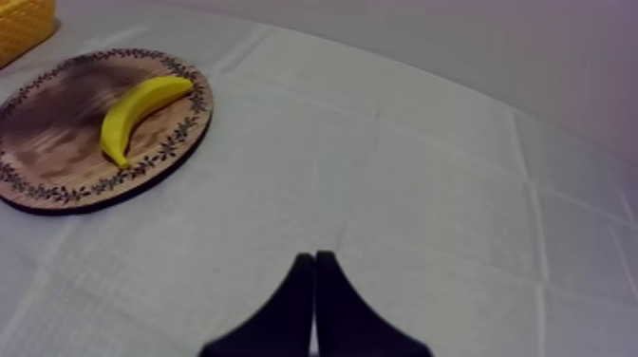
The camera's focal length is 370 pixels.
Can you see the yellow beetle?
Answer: No
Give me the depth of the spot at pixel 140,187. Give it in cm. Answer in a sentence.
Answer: The camera's distance to the spot at pixel 140,187 comes out to 31 cm.
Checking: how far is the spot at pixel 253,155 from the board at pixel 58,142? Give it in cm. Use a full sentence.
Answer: The vector from the spot at pixel 253,155 to the board at pixel 58,142 has a length of 22 cm.
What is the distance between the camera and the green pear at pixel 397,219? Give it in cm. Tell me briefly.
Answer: I can't spot any green pear.
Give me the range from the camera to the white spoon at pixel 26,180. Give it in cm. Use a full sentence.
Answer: I can't tell, because I don't see any white spoon.
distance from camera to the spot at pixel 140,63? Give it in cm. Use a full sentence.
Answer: The spot at pixel 140,63 has a depth from the camera of 44 cm.
